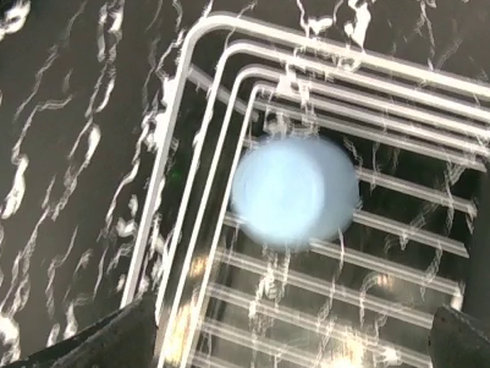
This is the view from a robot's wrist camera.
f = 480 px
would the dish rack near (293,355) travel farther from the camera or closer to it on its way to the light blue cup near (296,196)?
Closer.
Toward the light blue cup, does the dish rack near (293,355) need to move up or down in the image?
Up.
